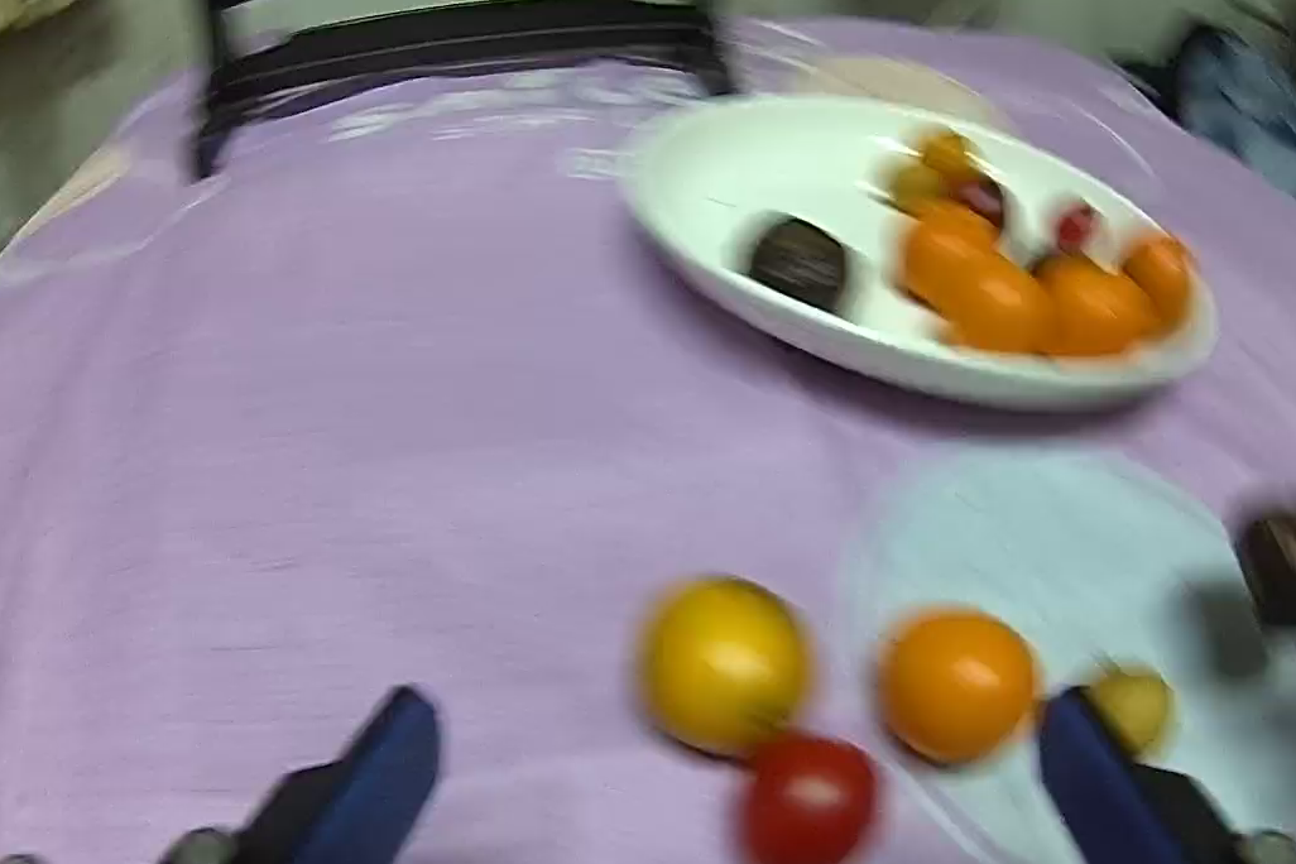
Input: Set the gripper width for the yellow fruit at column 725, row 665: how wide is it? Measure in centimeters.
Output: 3.6 cm
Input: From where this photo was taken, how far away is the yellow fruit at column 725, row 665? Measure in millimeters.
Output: 145 mm
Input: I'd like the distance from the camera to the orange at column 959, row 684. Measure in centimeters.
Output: 15.1 cm
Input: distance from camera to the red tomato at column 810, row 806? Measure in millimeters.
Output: 133 mm
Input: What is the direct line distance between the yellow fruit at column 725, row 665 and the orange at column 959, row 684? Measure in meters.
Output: 0.049 m
